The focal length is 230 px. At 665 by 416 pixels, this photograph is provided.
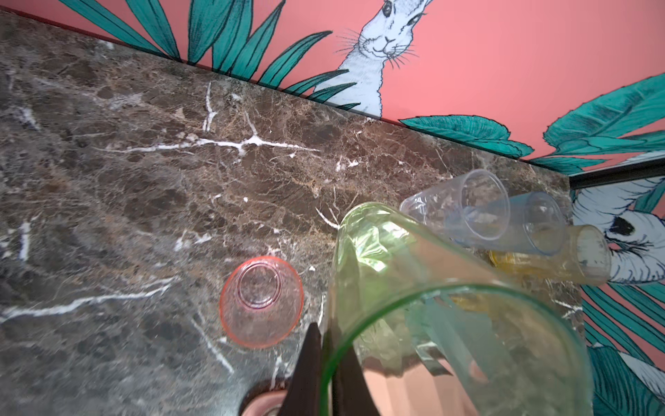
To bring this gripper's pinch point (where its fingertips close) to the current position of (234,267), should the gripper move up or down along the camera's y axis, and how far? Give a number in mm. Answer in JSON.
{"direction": "down", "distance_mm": 33}

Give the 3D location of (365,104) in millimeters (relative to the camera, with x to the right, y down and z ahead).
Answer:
(71, -161, 416)

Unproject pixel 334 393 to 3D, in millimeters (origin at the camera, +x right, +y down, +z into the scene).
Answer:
(3, 52, 68)

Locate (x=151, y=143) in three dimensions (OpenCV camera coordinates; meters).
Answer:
(-0.230, -0.071, 0.309)

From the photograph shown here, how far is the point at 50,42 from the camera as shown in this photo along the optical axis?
290 millimetres

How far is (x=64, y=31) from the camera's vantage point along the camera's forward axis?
0.971ft

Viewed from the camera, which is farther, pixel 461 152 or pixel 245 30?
pixel 461 152

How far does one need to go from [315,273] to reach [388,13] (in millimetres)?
323

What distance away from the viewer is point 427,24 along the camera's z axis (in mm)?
272

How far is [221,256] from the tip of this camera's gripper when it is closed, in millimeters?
263

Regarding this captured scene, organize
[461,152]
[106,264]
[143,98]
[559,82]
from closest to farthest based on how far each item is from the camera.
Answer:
1. [106,264]
2. [143,98]
3. [559,82]
4. [461,152]

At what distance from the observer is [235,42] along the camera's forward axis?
0.312 m

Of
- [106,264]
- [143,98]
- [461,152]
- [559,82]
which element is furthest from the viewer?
[461,152]

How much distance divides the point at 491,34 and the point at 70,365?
1.943 ft

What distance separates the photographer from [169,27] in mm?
296

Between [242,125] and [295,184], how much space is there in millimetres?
114

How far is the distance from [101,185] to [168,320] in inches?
6.89

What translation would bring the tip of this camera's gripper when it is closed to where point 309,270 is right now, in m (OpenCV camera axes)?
(-0.023, 0.046, 0.256)

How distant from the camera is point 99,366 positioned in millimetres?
261

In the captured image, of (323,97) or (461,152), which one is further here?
(461,152)

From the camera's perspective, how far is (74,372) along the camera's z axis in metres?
0.254

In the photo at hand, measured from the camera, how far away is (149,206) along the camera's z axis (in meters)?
0.298

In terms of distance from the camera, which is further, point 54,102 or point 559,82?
point 559,82

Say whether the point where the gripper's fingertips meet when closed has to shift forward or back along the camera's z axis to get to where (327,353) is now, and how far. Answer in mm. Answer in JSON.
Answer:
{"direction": "back", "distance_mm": 20}

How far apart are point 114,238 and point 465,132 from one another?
0.599 meters

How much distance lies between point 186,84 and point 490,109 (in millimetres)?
488

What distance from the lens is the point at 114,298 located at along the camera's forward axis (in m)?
0.274
